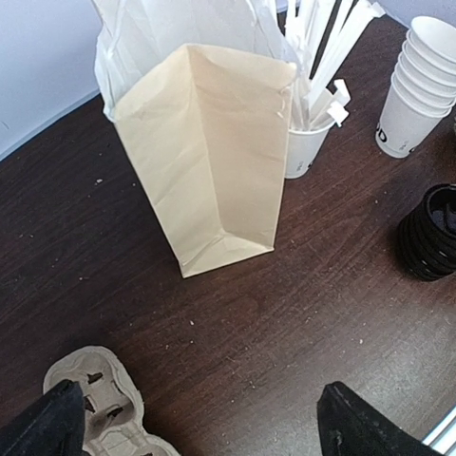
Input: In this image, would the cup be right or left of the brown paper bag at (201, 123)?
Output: Right.
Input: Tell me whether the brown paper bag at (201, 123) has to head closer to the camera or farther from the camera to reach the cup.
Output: Farther.
